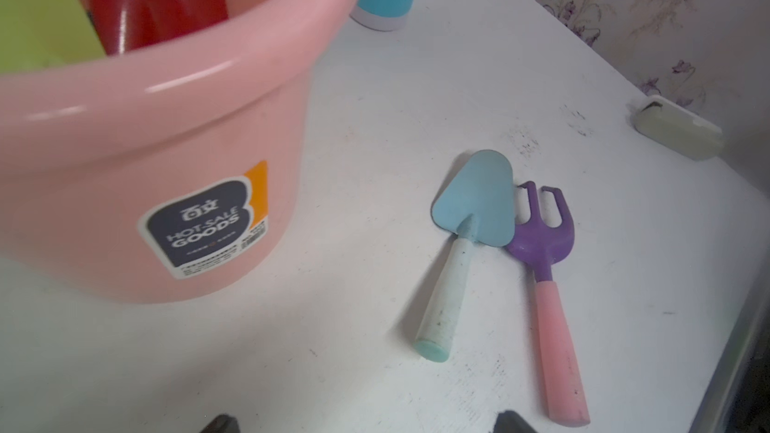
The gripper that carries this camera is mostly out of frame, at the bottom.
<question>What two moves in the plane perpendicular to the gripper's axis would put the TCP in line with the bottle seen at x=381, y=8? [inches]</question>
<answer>0.6 in right and 6.3 in up.</answer>
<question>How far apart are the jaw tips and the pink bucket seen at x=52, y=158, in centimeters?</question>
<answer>9.8 cm.</answer>
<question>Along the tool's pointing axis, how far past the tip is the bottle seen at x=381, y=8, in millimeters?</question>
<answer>380 mm.</answer>
